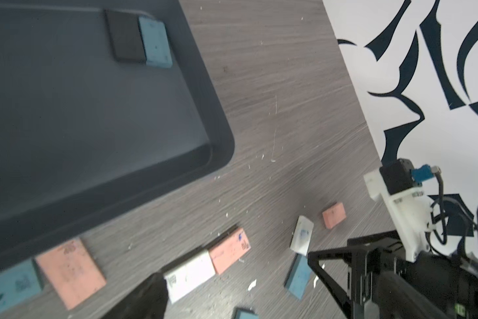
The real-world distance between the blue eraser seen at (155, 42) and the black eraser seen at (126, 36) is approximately 0.027 meters.
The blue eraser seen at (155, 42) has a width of 0.025 meters.
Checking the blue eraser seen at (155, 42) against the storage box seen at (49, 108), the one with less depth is the storage box.
